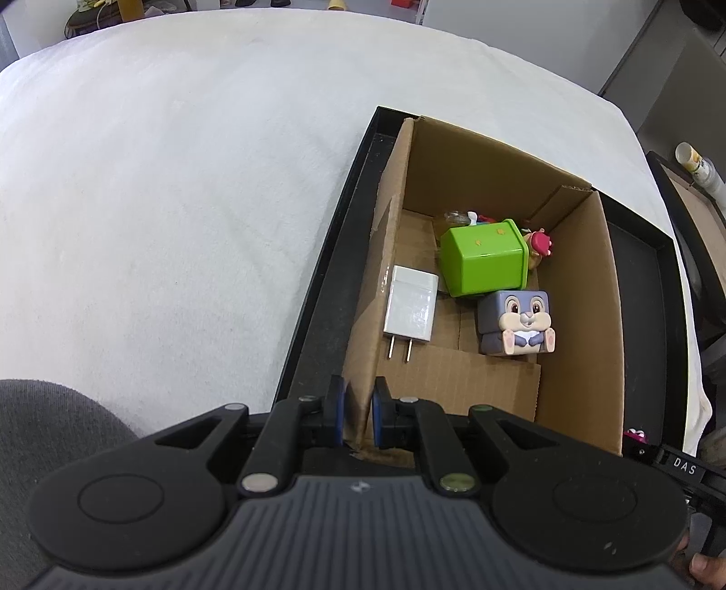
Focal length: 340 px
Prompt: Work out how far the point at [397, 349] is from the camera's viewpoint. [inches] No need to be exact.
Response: 9

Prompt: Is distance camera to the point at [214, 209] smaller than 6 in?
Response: no

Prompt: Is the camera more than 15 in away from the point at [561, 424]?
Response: no

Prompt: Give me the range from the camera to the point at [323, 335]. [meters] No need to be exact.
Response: 0.23

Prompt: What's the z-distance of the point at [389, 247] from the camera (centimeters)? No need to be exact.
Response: 16

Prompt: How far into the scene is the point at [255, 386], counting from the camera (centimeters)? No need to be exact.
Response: 22

